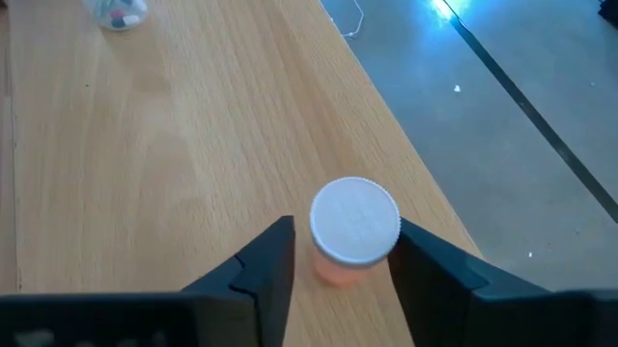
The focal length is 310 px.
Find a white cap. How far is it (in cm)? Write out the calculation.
Pixel: (352, 228)
Opposite edges: (309, 221), (400, 221)
Size in the image = 400 - 309 = 91 px
Actual size: about 2.6 cm
Depth = focal length * actual size / size in the image = 310 * 2.6 / 91 = 8.9 cm
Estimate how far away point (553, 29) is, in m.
1.854
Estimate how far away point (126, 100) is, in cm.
17.7
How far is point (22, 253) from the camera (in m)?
0.135
